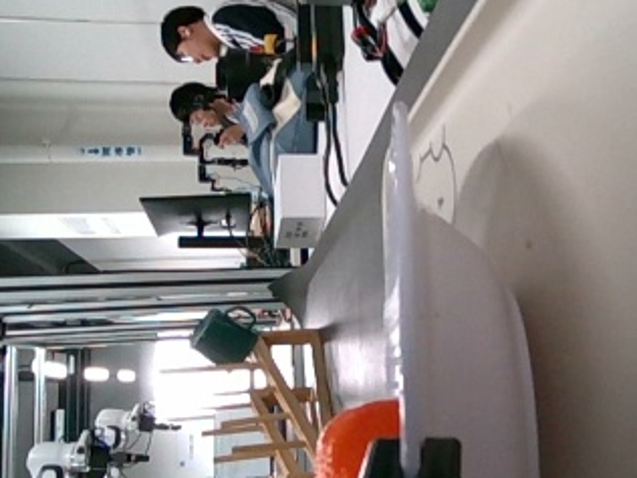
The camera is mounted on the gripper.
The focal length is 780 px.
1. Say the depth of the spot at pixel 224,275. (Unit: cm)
About 146.1 cm
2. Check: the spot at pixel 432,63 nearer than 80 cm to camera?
Yes
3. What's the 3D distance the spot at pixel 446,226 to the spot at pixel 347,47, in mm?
About 679 mm
